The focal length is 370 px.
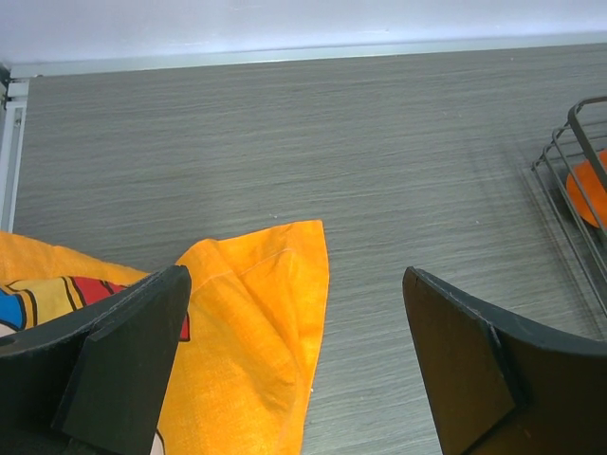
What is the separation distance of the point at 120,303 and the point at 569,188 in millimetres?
501

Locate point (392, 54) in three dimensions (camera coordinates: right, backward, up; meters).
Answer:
(0.126, -0.530, 0.251)

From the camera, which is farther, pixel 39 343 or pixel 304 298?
pixel 304 298

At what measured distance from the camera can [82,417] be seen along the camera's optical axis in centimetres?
7.6

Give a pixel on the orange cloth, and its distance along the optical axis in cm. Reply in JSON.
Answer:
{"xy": [247, 332], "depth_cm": 33.3}

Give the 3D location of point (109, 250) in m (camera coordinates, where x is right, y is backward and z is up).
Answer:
(-0.207, -0.392, -0.022)

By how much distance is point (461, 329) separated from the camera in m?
0.099

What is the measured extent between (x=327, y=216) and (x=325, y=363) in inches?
6.28

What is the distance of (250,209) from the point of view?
1.388 ft

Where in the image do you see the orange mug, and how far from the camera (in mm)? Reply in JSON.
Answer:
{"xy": [590, 194], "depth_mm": 410}

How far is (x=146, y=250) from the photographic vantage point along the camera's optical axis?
0.396m

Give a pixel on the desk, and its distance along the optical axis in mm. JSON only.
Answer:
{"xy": [285, 142], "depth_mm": 460}

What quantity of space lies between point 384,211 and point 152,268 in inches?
10.45

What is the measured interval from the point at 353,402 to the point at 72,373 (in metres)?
0.333

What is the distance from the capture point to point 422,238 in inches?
16.88

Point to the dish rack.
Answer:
(569, 161)

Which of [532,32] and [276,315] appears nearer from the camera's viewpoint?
[276,315]

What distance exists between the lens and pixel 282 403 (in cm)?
28.5

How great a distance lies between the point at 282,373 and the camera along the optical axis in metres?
0.317

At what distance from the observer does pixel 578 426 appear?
0.200 ft

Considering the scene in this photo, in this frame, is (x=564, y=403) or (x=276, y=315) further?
(x=276, y=315)
